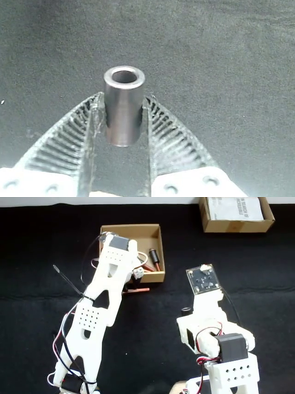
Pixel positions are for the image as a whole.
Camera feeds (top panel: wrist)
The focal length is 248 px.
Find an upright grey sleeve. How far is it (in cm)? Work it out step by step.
Position in the image: (124, 102)
Opposite edges: (124, 66), (124, 146)
Size in pixels = 146 - 66 = 80 px
Real size ~ 4.1 cm
Depth = focal length * real size / size in pixels = 248 * 4.1 / 80 = 12.7 cm
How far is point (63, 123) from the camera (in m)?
0.104
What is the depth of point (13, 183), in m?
0.073
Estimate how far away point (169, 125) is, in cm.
10.4
